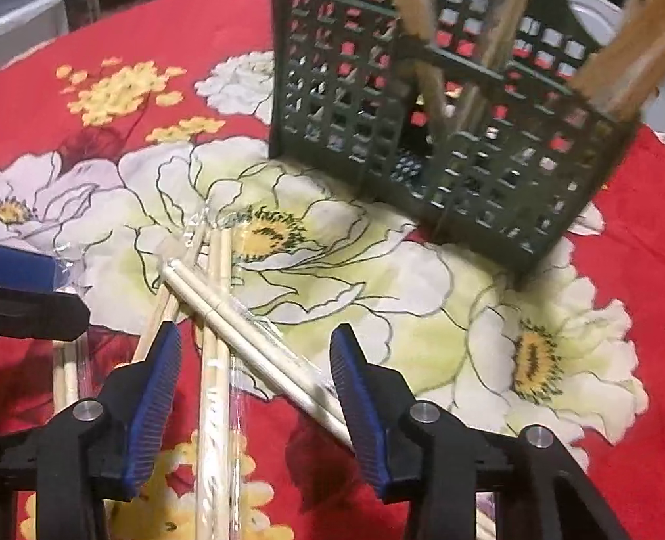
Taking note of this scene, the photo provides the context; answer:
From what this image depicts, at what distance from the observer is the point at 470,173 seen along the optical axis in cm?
18.5

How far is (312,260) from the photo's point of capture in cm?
18.7

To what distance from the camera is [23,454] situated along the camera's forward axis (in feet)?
0.182

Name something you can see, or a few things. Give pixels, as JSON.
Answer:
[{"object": "dark green mesh basket", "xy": [391, 119]}]

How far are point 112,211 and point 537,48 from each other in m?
0.250

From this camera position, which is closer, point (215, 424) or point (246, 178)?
point (215, 424)

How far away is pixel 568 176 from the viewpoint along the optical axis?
0.158 meters

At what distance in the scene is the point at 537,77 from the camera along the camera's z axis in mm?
135

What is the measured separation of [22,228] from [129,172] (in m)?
0.070

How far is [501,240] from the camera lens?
0.203 meters

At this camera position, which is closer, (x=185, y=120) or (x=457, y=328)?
(x=457, y=328)

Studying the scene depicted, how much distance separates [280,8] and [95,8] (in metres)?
0.861

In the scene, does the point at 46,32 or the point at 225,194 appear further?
the point at 46,32

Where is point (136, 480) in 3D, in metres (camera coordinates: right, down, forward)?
(-0.033, 0.040, 0.060)

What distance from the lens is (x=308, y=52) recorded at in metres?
0.179

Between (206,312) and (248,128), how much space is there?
14.3 centimetres

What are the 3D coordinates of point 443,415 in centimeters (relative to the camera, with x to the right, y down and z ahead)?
(2.5, 3.1, 8.1)

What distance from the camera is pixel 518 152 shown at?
0.164 m
